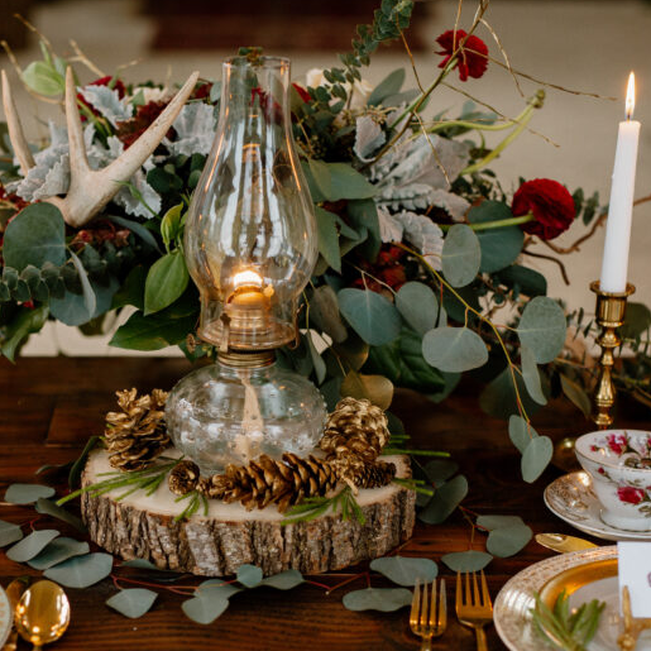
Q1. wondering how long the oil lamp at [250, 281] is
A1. 1.0 ft.

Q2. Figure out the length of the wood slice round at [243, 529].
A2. 0.8 ft.

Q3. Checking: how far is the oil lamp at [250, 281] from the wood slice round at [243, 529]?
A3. 0.6 ft.

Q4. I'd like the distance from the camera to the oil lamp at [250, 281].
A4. 5.1 ft.

